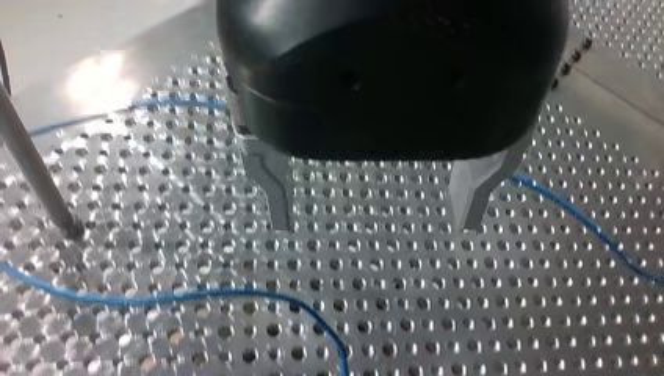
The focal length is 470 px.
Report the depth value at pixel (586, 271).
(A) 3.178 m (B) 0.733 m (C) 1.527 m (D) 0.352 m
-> (D) 0.352 m
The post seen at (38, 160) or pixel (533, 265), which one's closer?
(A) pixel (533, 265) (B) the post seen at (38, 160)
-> (B) the post seen at (38, 160)
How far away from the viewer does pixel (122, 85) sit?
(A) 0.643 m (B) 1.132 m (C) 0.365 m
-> (C) 0.365 m
